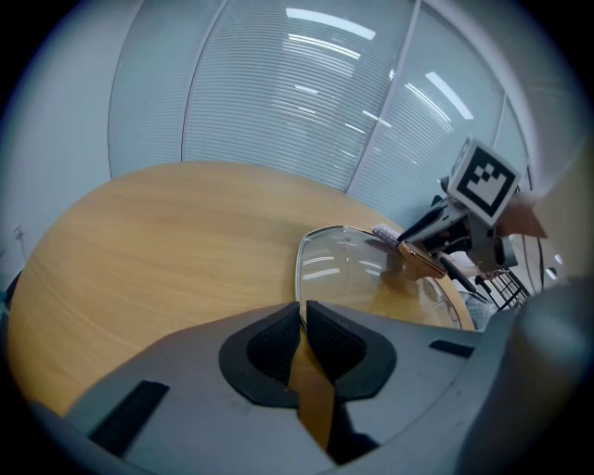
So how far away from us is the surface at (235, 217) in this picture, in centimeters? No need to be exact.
21 centimeters
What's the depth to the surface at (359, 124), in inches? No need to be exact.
22 inches
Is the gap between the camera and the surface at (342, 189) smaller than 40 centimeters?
no
